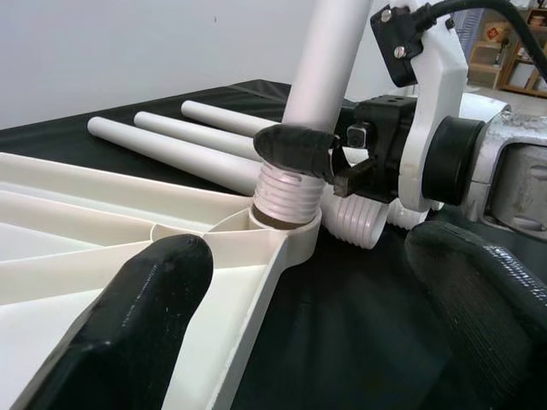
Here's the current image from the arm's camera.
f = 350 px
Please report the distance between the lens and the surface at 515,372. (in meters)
about 0.062 meters

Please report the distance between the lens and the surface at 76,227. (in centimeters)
about 26.2 centimeters

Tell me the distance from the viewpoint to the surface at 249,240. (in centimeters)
about 24.3 centimeters

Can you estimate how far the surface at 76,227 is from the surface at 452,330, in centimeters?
about 26.5 centimeters

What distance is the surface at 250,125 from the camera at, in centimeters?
about 44.2 centimeters

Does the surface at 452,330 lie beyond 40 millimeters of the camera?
yes

